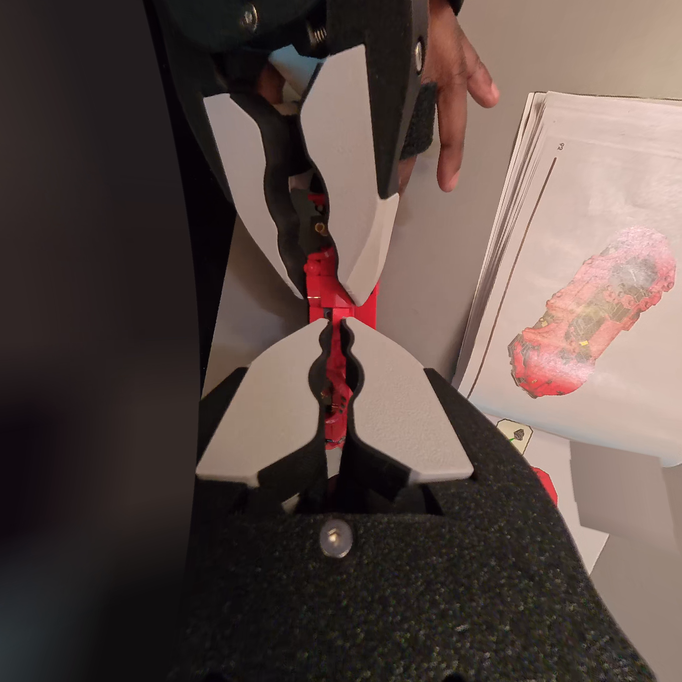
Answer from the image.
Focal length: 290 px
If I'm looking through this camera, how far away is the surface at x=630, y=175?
16.2 cm
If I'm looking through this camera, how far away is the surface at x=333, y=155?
10.0 cm
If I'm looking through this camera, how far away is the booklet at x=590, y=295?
17.0 cm
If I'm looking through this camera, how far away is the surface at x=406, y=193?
19.2 cm
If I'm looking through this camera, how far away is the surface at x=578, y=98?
16.2 cm
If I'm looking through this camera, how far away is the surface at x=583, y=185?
16.7 cm
